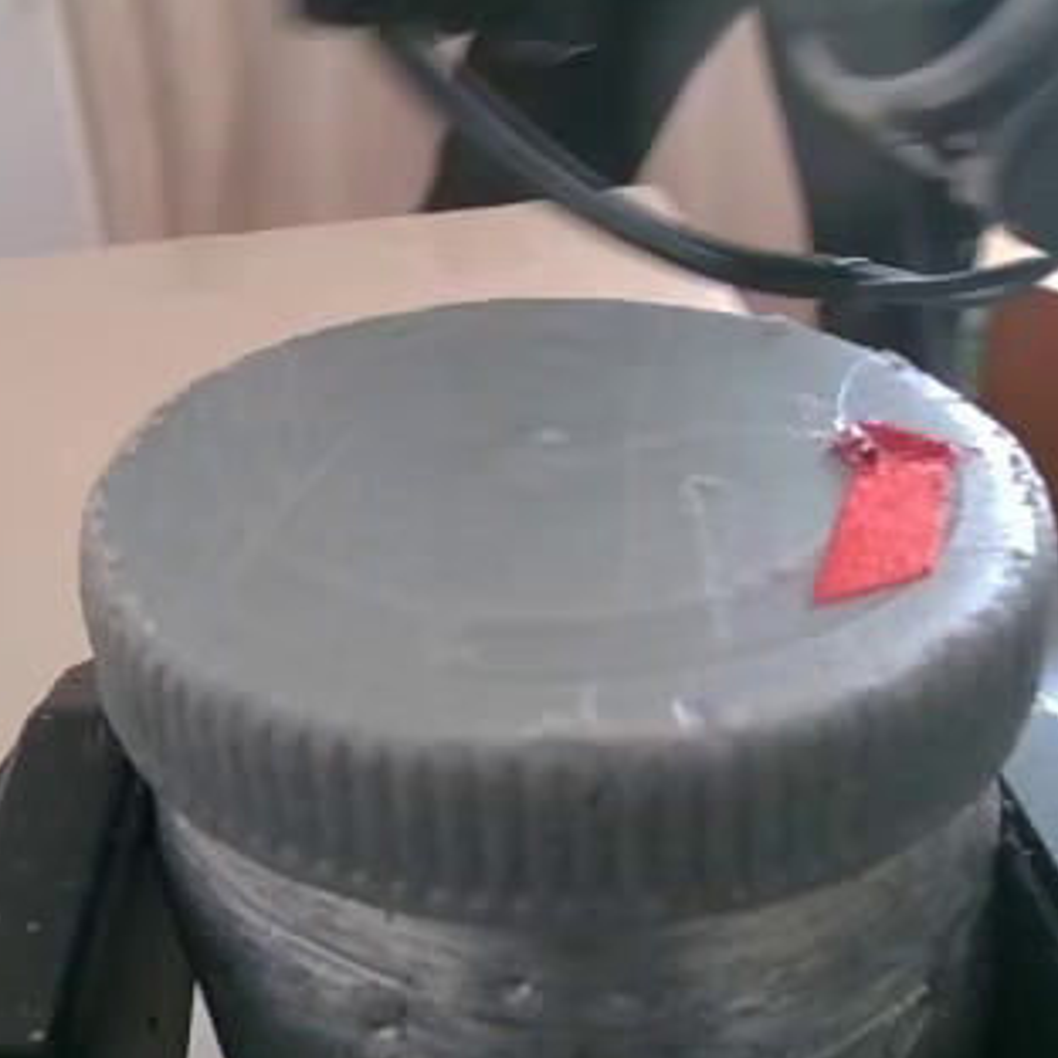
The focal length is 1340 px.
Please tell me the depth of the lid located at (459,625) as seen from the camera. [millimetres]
approx. 60 mm
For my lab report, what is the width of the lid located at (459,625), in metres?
approx. 0.044 m
